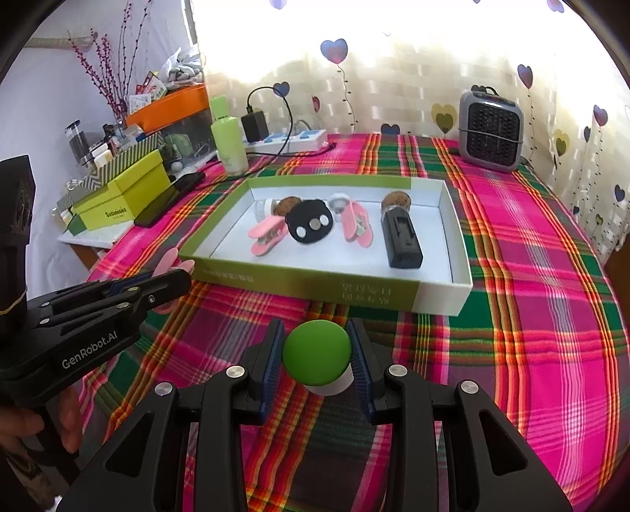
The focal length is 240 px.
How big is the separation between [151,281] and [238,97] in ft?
2.030

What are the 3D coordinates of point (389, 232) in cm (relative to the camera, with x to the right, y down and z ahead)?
(6.7, -2.7, 20.4)

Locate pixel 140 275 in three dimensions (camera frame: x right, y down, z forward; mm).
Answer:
(-125, 8, 143)

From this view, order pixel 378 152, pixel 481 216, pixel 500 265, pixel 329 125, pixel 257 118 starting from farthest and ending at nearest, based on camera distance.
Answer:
1. pixel 329 125
2. pixel 257 118
3. pixel 378 152
4. pixel 481 216
5. pixel 500 265

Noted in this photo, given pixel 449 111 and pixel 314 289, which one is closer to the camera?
pixel 314 289

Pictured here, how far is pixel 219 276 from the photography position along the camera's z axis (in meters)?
0.201

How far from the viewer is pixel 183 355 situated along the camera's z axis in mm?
167

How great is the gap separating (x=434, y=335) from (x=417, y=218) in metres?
0.135

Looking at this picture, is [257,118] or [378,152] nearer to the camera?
[378,152]

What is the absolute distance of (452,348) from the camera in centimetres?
13.7

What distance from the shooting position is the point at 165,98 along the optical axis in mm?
402

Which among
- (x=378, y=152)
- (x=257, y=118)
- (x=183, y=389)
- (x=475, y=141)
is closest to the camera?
(x=183, y=389)

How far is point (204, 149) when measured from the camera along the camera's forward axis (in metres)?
0.582

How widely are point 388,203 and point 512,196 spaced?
0.214 meters

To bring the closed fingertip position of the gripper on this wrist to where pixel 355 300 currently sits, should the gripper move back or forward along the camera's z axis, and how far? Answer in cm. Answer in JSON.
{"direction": "forward", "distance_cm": 4.1}

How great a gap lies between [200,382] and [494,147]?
1.588 feet

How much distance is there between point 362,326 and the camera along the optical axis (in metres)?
0.108

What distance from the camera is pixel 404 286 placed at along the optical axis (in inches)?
5.70

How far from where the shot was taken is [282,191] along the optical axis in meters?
0.292

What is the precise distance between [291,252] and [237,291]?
0.063m

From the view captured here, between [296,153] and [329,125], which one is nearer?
[296,153]

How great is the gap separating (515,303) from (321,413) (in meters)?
0.171

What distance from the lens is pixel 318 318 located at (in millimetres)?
175

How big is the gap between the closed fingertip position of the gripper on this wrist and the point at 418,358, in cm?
7.2

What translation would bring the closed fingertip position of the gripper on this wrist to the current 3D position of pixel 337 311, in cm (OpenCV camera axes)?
(1.7, -0.2, 4.7)

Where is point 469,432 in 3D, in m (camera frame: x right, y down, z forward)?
(0.044, 0.047, 0.045)

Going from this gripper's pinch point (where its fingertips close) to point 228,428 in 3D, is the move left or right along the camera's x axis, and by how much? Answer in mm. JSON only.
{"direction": "left", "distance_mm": 24}
